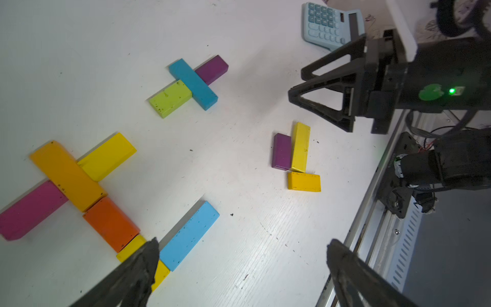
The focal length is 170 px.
How far left or right should I steer the arm to line up with the light blue block in centimeters?
7.2 cm to the left
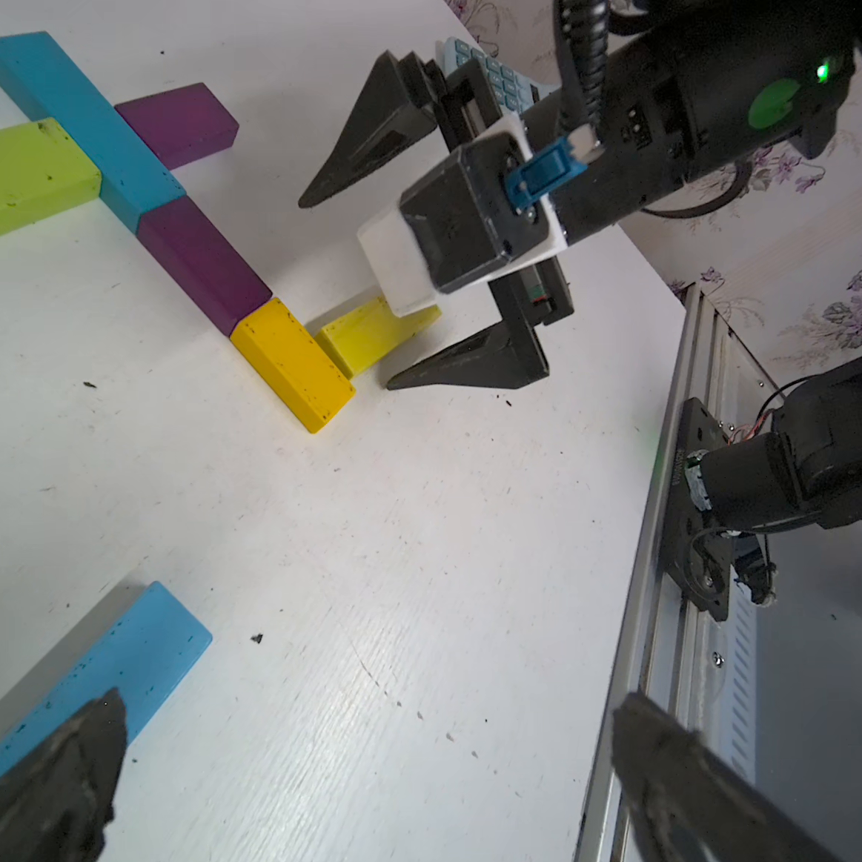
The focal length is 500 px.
How far left or right should I steer the arm to line up with the light blue block at (126, 668) in centimeters?
7.8 cm to the left
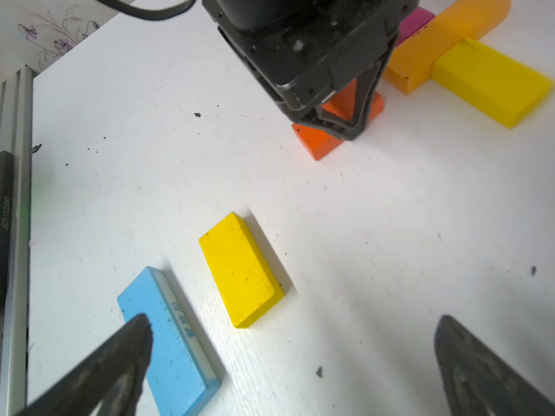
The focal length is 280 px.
How far left or right should I steer the arm to line up with the loose yellow block at (238, 268) in centimeters?
3.0 cm to the left
